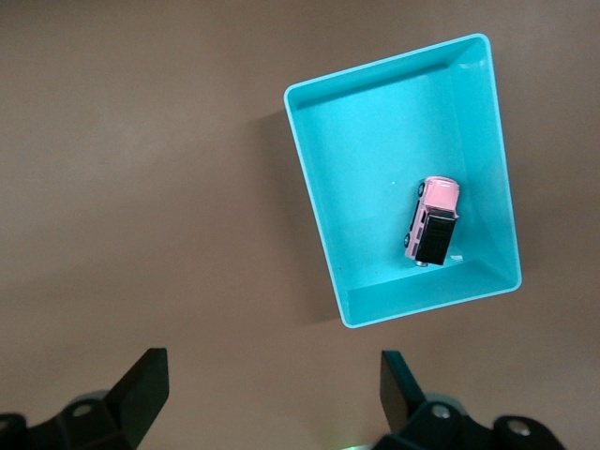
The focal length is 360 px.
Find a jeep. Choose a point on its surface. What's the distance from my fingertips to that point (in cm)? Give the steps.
Where the fingertips would meet: pixel (278, 358), depth ≈ 16.4 cm
Jeep: pixel (430, 222), depth ≈ 48.7 cm
Ahead = object depth - fingertip depth = 48.7 - 16.4 = 32.3 cm
Right of the fingertips ≈ 18.3 cm
Down from the fingertips ≈ -6.5 cm
Straight-line distance = √(ahead² + right² + down²) = √(32.3² + 18.3² + (-6.5)²) = 37.7 cm
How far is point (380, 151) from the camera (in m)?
0.523
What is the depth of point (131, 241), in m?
0.561
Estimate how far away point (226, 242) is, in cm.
55.6
